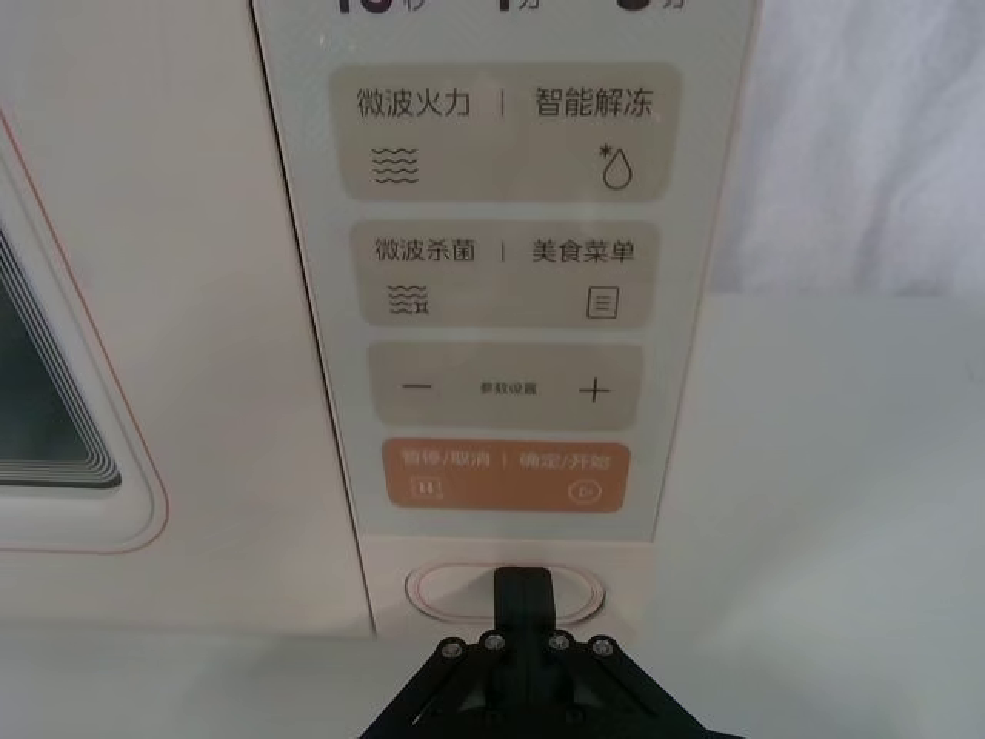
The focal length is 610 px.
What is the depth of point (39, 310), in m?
0.13
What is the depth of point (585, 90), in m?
0.10
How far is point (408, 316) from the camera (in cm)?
12.4
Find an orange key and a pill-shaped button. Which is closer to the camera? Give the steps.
Orange key: pixel (507, 476), depth ≈ 14.7 cm
Pill-shaped button: pixel (448, 588), depth ≈ 17.4 cm
Compare the depths: 14.7 < 17.4
Closer to the camera: orange key
